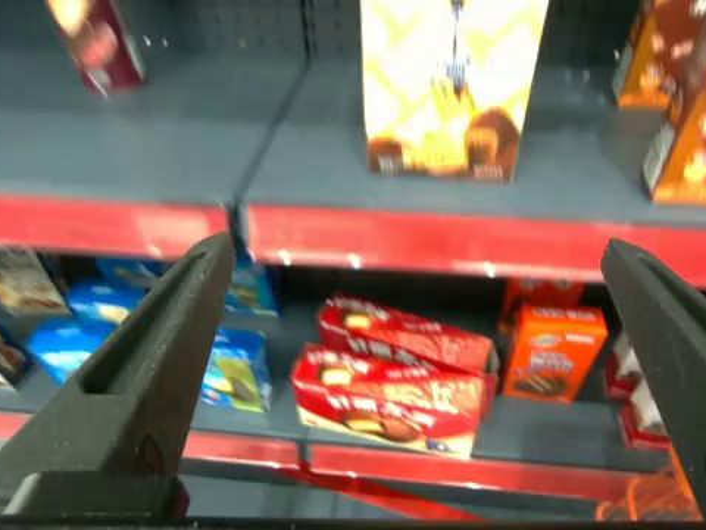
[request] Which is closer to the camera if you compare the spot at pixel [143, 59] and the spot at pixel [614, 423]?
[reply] Pretty sure it's the spot at pixel [143, 59].
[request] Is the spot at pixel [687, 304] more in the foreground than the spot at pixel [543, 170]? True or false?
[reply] True
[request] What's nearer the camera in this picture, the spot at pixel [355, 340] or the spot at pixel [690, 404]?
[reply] The spot at pixel [690, 404].
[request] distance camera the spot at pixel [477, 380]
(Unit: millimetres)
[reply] 553 millimeters.
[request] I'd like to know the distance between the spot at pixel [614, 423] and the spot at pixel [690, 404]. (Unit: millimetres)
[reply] Close to 665 millimeters.
